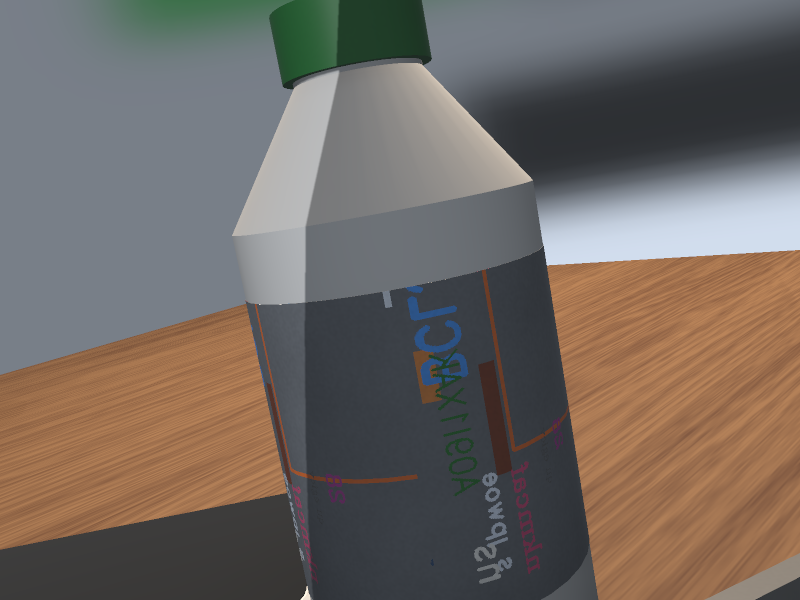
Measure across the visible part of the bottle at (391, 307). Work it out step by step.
Real size ~ 5.7 cm
Opposite edges: (252, 330), (549, 283)
Apparent size = sqrt((549 - 252)**2 + (330 - 283)**2) = 301 px
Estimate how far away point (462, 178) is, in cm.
13.6
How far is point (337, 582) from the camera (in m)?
0.149
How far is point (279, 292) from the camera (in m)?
0.140
